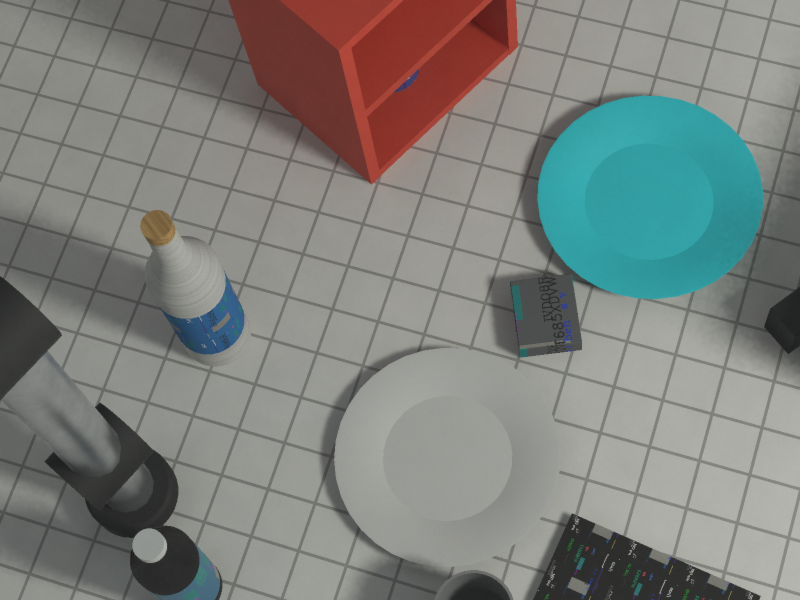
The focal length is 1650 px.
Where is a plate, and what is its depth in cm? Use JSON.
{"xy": [650, 197], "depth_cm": 184.2}
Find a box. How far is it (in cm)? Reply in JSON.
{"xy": [546, 315], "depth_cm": 177.8}
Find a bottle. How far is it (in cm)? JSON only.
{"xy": [194, 293], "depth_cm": 163.8}
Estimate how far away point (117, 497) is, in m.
1.677
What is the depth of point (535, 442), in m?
1.744
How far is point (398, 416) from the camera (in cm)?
177.5
